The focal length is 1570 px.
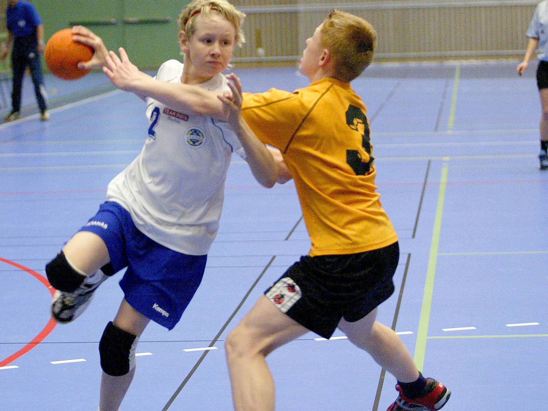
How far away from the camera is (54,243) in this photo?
461 inches

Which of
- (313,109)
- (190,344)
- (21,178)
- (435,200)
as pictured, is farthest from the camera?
(21,178)

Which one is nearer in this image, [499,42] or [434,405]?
[434,405]

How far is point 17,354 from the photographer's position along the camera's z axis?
24.9ft

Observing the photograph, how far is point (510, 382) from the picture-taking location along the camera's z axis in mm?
6673

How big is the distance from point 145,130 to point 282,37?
24.5m

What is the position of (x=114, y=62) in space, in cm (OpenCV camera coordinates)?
(-55, -50, 542)

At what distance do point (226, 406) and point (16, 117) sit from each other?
20.7 meters

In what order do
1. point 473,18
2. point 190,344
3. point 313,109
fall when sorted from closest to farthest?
point 313,109, point 190,344, point 473,18

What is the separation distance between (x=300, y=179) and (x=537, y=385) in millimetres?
1926

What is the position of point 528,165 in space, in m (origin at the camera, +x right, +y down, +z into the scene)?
(2.72, -0.43, 16.75)

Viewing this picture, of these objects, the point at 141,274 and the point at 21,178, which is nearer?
the point at 141,274

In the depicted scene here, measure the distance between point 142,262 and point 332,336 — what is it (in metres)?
2.49

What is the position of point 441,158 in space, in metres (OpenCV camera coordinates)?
(1.93, -0.54, 18.07)

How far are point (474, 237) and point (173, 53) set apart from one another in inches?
1412

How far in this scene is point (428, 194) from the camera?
14515 millimetres

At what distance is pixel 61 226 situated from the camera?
501 inches

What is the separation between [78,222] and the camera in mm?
12922

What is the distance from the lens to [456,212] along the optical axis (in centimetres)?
1299

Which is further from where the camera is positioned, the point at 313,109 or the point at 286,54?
the point at 286,54

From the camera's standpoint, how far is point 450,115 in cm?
2490

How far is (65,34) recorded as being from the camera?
233 inches

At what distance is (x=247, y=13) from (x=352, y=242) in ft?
142
